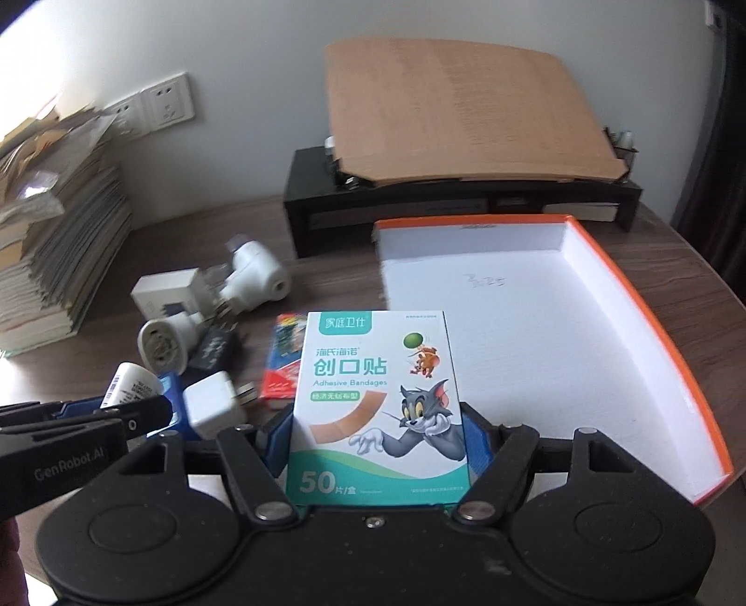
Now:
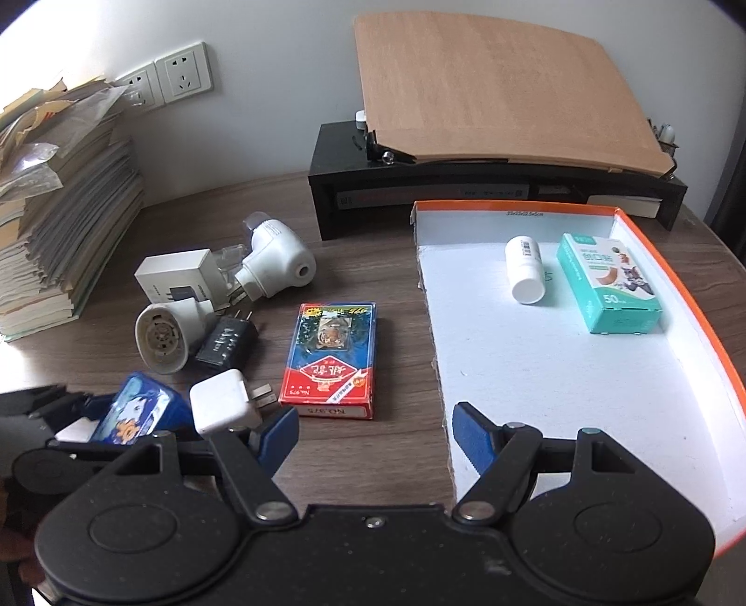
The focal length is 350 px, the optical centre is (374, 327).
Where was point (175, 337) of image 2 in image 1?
[172, 349]
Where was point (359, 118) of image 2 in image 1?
[328, 144]
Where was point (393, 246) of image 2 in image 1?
[360, 261]
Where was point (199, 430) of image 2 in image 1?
[193, 427]
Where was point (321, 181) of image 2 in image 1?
[295, 205]
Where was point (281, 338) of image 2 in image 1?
[262, 345]
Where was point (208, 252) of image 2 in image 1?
[197, 271]
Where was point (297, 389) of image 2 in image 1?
[275, 386]
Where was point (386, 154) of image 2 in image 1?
[350, 180]
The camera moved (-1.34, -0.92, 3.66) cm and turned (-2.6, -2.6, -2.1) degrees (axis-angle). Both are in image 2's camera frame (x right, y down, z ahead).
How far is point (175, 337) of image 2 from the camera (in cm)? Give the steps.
In image 1: (172, 349)
Lens distortion: too large to triangulate
Depth by eye ≈ 23.4 cm
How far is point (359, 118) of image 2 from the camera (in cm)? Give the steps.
In image 1: (328, 144)
Lens distortion: too large to triangulate
Depth by eye ≈ 37.4 cm
